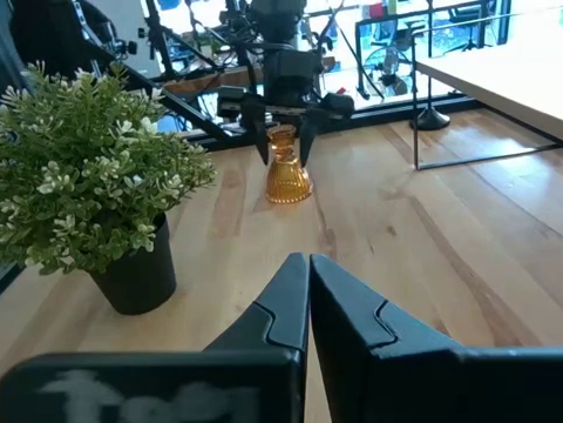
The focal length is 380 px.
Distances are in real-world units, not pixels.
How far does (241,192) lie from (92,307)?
0.27 meters

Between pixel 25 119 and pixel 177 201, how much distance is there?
11.9 cm

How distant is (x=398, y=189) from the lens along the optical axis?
50.0 cm

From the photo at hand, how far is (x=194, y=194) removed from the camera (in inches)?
23.43

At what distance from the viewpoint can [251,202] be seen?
0.54 m

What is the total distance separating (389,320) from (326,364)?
0.087 feet

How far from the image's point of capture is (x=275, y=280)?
8.7cm

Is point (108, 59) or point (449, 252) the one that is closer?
point (449, 252)

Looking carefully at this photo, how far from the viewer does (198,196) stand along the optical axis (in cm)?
58.4

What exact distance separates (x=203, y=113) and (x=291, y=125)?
31.9cm

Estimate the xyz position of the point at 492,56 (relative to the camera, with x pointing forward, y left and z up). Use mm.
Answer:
(429, -238, 174)

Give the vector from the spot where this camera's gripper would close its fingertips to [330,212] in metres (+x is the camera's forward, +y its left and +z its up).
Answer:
(0.371, -0.051, 0.018)

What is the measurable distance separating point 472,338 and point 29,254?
12.47 inches

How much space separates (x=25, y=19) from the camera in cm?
63.9

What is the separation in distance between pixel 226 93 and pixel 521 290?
381 millimetres

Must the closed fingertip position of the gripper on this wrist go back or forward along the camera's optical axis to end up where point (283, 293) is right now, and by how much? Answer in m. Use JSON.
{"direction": "back", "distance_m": 0.030}

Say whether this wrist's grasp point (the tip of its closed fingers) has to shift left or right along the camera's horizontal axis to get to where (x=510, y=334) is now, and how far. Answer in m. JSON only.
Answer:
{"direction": "right", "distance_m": 0.158}

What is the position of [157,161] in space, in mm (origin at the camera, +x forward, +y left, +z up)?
(289, 94, 38)

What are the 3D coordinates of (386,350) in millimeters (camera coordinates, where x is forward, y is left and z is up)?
(58, -16, -21)

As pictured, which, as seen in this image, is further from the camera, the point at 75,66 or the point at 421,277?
the point at 75,66

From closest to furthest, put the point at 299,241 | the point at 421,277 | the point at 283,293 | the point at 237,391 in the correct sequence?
the point at 237,391
the point at 283,293
the point at 421,277
the point at 299,241

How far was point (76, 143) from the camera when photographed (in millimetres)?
266

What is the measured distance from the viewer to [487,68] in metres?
0.38

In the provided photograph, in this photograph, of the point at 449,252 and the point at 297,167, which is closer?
the point at 449,252

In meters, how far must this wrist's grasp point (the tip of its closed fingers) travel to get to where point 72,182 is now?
0.21

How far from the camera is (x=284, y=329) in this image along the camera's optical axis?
2.54 inches

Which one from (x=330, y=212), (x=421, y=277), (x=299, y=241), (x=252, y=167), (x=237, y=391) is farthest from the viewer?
(x=252, y=167)
